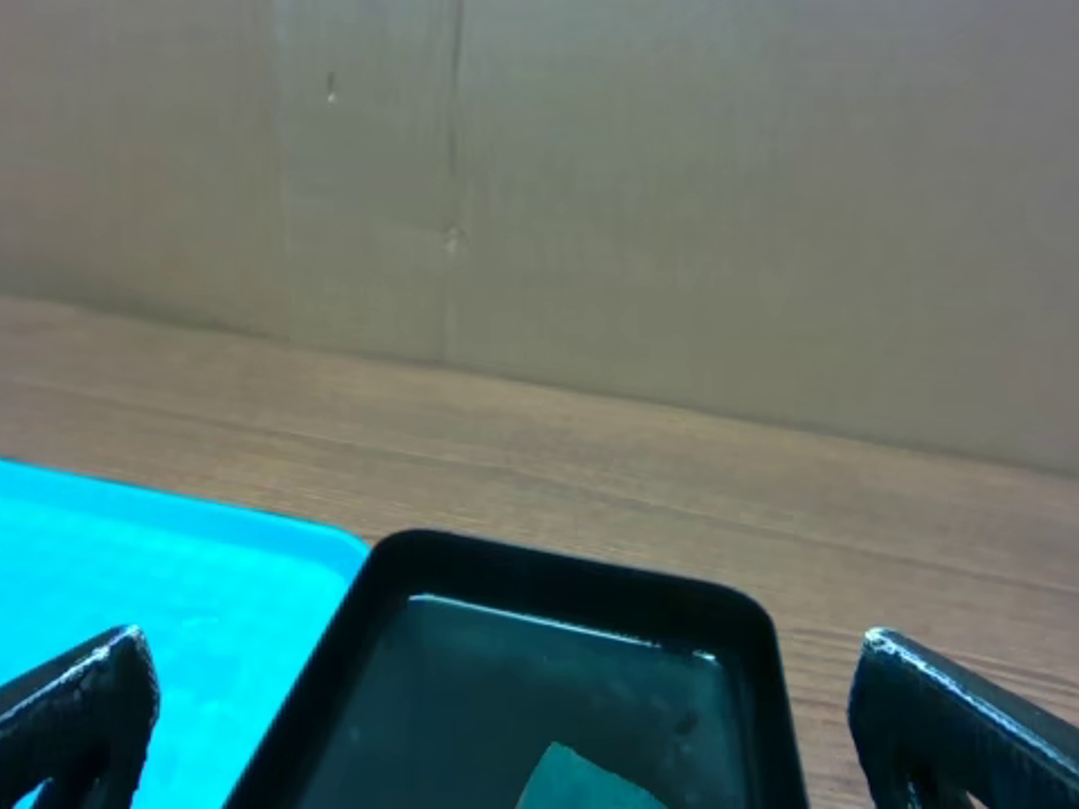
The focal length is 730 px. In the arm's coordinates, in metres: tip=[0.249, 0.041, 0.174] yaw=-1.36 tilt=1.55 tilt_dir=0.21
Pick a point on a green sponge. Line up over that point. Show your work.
Green sponge: at (563, 774)
Spot straight below the gripper: below the picture
Offset right in the picture ≈ 0.040 m
Offset up in the picture ≈ 0.117 m
Picture right, in the arm's axes = (cos(yaw), sin(yaw)) = (cos(-1.36), sin(-1.36)) = (0.209, -0.978)
Picture up, in the arm's axes = (-sin(yaw), cos(yaw)) = (0.978, 0.209)
Move = offset right · picture right + offset up · picture up = 0.040 · (0.209, -0.978) + 0.117 · (0.978, 0.209) = (0.123, -0.015) m
Target = tip + move = (0.249, 0.041) + (0.123, -0.015) = (0.372, 0.026) m
Distance to move = √(0.123² + (-0.015)²) = 0.124 m
Already lined up (within 0.02 m)? 0.124 ≥ 0.02, so no
